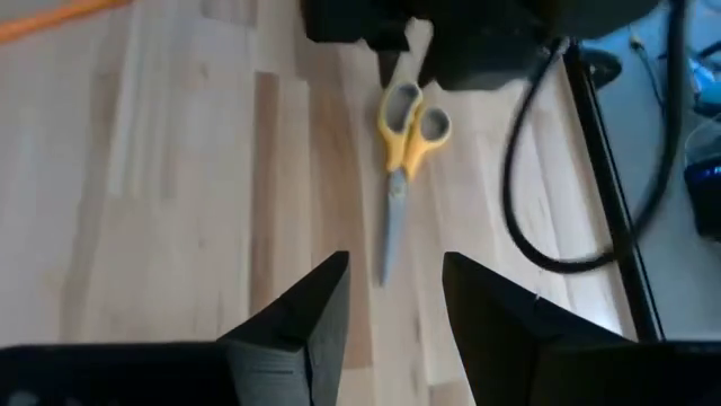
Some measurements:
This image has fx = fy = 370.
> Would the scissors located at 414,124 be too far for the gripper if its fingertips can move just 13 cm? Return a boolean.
true
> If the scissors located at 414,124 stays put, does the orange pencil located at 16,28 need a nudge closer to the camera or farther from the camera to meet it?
farther
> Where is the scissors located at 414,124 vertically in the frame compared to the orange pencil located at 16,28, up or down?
down
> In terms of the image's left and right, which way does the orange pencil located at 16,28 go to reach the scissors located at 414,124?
right
